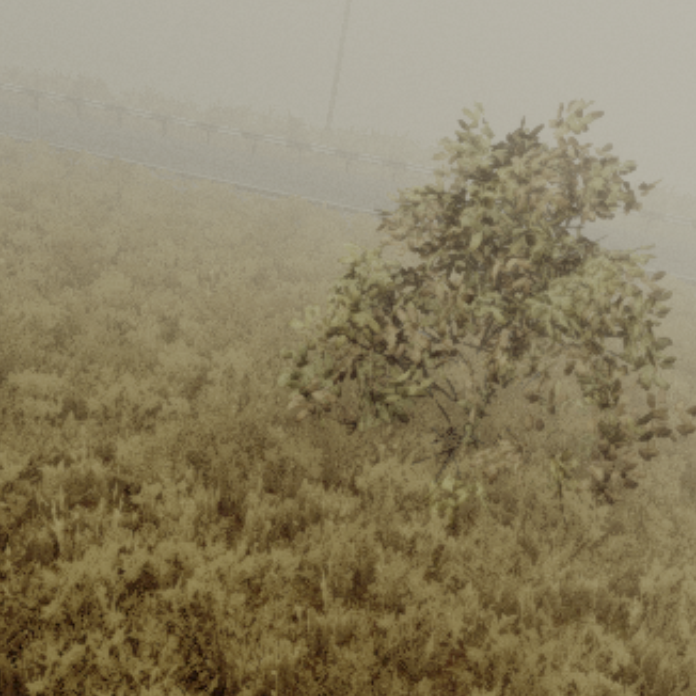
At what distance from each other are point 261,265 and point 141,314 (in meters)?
2.96

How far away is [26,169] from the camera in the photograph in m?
16.5

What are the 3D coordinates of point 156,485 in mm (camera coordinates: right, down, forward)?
(-1493, 1082, 5918)

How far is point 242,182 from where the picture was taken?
21.0 m

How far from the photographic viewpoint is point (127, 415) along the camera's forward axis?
7160 millimetres

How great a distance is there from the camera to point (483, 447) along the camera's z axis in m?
7.63

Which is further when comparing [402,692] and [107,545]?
[107,545]

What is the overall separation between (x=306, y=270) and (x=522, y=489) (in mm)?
7377

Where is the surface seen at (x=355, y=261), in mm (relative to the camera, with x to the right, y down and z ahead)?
(104, -869, 6721)

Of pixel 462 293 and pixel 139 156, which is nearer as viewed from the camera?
pixel 462 293

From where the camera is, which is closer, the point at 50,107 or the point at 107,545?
the point at 107,545

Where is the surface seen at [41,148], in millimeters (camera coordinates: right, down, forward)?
(-8241, -5570, 19779)

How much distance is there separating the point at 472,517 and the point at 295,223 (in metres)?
12.5

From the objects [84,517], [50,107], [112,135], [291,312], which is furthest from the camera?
[50,107]

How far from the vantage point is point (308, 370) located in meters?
6.79

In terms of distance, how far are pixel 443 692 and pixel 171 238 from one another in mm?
10805

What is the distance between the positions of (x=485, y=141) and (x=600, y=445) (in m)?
3.21

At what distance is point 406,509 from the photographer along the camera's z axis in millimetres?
6337

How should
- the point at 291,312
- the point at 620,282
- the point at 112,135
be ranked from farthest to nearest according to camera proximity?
the point at 112,135 > the point at 291,312 > the point at 620,282

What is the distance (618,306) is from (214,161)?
2001cm

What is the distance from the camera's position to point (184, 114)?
33.1 m

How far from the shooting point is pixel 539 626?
208 inches

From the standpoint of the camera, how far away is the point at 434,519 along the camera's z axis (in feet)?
19.2
